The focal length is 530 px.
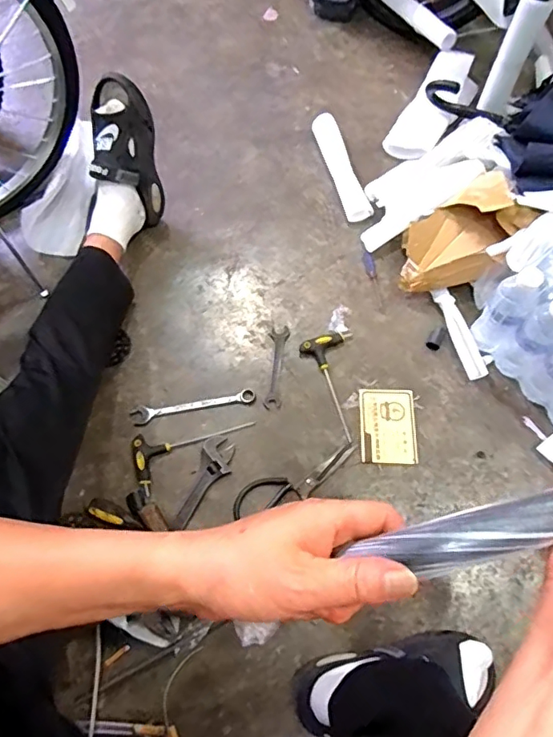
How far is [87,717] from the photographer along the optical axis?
29.07 inches

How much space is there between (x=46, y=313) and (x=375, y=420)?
56.4cm

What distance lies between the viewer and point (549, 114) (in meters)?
0.957

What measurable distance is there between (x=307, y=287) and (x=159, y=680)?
0.697 m

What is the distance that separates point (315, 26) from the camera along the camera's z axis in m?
1.305

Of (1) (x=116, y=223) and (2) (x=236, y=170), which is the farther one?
(2) (x=236, y=170)

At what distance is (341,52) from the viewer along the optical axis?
4.163 ft

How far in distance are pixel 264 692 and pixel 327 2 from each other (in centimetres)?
147.7

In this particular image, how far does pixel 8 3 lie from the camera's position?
0.782 meters

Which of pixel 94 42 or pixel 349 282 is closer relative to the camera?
pixel 349 282

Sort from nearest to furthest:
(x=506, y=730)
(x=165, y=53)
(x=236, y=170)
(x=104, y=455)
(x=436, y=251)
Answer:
(x=506, y=730)
(x=104, y=455)
(x=436, y=251)
(x=236, y=170)
(x=165, y=53)

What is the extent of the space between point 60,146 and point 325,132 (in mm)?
539

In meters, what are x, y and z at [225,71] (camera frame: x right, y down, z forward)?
(-0.120, -0.703, 1.253)

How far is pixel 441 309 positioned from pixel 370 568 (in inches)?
29.94

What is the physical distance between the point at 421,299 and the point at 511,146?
34.2cm

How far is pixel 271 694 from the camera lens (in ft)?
2.490

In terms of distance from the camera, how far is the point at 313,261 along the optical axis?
104.3cm

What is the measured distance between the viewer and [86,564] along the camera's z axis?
1.019 ft

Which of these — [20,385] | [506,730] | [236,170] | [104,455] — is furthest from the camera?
[236,170]

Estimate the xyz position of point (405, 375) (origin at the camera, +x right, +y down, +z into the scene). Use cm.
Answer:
(23.1, 1.2, 94.5)

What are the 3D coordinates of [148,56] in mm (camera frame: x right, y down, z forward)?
(-311, -760, 1288)

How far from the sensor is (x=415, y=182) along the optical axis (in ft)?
3.475
